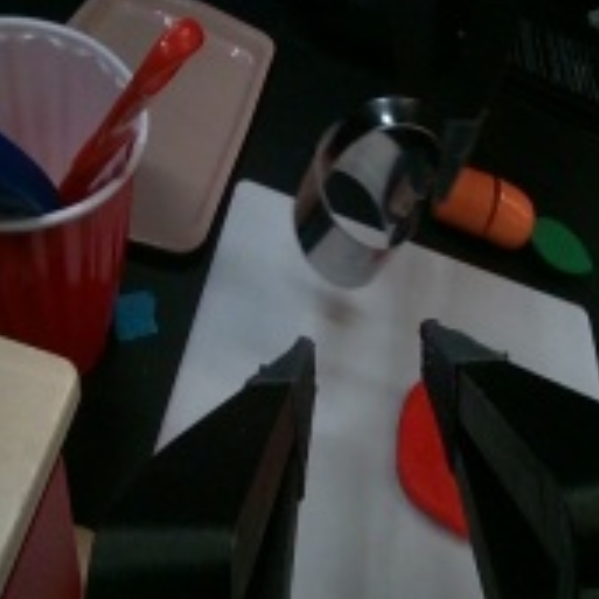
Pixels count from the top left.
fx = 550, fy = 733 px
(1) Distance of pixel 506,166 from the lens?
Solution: 47.8 centimeters
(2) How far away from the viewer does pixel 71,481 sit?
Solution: 27.1 centimeters
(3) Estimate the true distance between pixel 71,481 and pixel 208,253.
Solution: 13.3 centimeters
